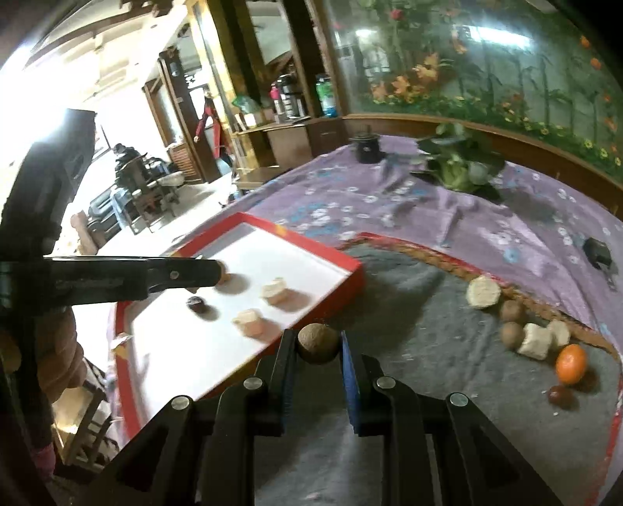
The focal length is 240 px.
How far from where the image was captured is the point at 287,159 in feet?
5.354

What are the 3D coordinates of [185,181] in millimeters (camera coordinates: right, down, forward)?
(-2300, -1718, 3640)

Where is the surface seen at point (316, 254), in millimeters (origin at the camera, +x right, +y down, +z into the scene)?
(3, -25, 270)

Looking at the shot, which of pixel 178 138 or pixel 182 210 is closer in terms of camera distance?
pixel 182 210

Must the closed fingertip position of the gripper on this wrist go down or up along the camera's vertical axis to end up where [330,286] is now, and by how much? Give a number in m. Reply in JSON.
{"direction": "up", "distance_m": 0.027}

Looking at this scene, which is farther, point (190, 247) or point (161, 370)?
point (190, 247)

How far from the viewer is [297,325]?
0.181m

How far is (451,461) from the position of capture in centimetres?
4.5

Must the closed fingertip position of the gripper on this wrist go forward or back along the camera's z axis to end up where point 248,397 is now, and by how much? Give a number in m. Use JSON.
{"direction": "back", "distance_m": 0.056}

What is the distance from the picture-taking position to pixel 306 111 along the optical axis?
1.458 meters

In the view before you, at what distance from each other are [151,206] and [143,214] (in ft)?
0.786

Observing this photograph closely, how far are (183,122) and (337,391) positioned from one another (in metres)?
3.945

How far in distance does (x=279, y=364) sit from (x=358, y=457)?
0.330 feet

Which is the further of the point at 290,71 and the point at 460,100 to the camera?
the point at 290,71

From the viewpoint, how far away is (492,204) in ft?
0.898

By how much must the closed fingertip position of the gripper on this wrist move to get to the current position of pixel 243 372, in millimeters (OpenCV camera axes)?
(-53, 33, 32)

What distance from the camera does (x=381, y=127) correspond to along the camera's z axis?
115.9 centimetres

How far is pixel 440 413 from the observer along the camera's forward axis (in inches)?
2.37

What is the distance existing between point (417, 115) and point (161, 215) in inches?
130.43

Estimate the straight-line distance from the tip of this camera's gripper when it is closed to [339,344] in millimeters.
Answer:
21

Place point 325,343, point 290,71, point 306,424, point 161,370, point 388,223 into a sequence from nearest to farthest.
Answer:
point 325,343 < point 306,424 < point 161,370 < point 388,223 < point 290,71

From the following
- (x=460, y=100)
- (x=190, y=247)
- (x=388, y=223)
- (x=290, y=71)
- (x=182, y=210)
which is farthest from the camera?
(x=182, y=210)

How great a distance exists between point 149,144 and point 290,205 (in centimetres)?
479.0

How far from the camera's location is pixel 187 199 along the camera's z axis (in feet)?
10.165

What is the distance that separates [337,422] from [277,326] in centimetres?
10.2

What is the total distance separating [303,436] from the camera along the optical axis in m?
0.145

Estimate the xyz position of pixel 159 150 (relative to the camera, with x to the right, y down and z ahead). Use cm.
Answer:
(-295.2, -242.3, 342.5)
